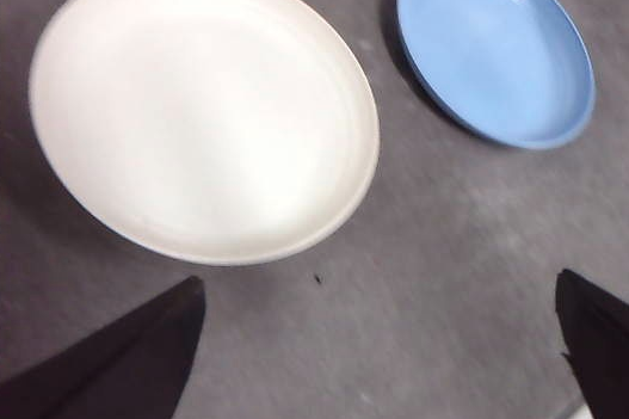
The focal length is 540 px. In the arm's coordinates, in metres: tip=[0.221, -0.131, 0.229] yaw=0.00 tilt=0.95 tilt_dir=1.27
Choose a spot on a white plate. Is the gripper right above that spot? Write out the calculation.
White plate: at (204, 110)
Going straight down, the gripper lands at: (234, 400)
Offset right in the picture ≈ -0.044 m
Offset up in the picture ≈ 0.167 m
Picture right, in the arm's axes = (cos(yaw), sin(yaw)) = (cos(0.00), sin(0.00)) = (1.000, 0.000)
Picture up, in the arm's axes = (-sin(yaw), cos(yaw)) = (0.000, 1.000)
Move = offset right × picture right + offset up × picture up = -0.044 × (1.000, 0.000) + 0.167 × (0.000, 1.000) = (-0.044, 0.167) m
Target = tip + move = (0.221, -0.131) + (-0.044, 0.167) = (0.177, 0.036) m
Distance to move = √((-0.044)² + 0.167²) = 0.173 m
Lined up (within 0.02 m)? 0.173 ≥ 0.02, so no
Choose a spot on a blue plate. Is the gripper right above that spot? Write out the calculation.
Blue plate: at (494, 47)
Going straight down, the gripper lands at: (234, 400)
Offset right in the picture ≈ 0.192 m
Offset up in the picture ≈ 0.303 m
Picture right, in the arm's axes = (cos(yaw), sin(yaw)) = (cos(0.00), sin(0.00)) = (1.000, 0.000)
Picture up, in the arm's axes = (-sin(yaw), cos(yaw)) = (0.000, 1.000)
Move = offset right × picture right + offset up × picture up = 0.192 × (1.000, 0.000) + 0.303 × (0.000, 1.000) = (0.192, 0.303) m
Target = tip + move = (0.221, -0.131) + (0.192, 0.303) = (0.413, 0.172) m
Distance to move = √(0.192² + 0.303²) = 0.359 m
Lined up (within 0.02 m)? 0.359 ≥ 0.02, so no
